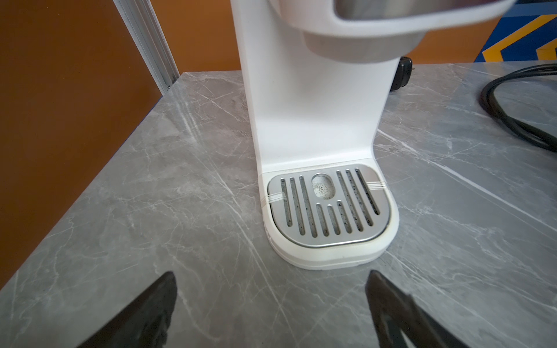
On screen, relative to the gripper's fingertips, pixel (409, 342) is lower.
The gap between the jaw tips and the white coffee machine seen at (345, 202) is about 9.8cm.
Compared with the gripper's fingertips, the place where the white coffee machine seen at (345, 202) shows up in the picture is higher.
